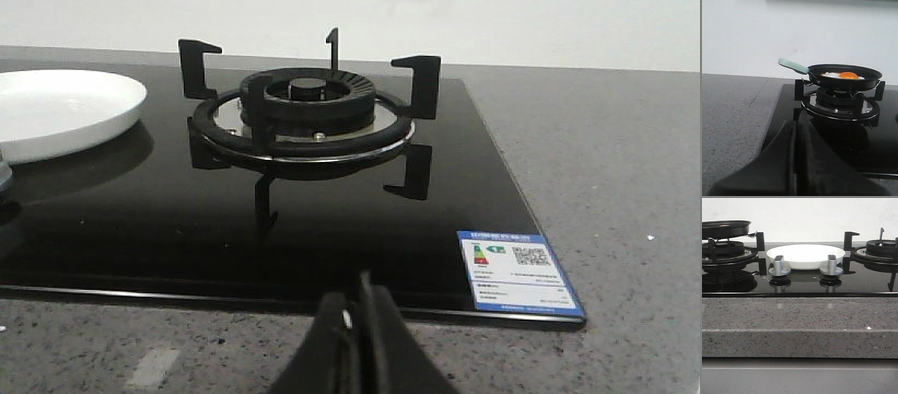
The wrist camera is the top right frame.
**Question:** Which is farther out, the spot at (850, 120) or the spot at (877, 56)?
**Answer:** That would be the spot at (877, 56).

**Question:** How far does the spot at (864, 98) lie from the point of view of this shot in cm? Round it.
**Answer:** I'd estimate 50 cm.

**Question:** the depth at the fried egg at (842, 75) in cm? Round it.
**Answer:** Its depth is about 46 cm.

**Question:** what is distance of the spot at (816, 45) to the camera
Report lengths in cm. Round it.
**Answer:** Its depth is about 70 cm.

**Question:** What is the distance between the camera and the spot at (787, 54) in cm? Round it.
**Answer:** I'd estimate 71 cm.

**Question:** Let me know the depth of the spot at (863, 123). Report lengths in cm. Round it.
**Answer:** I'd say 40 cm.

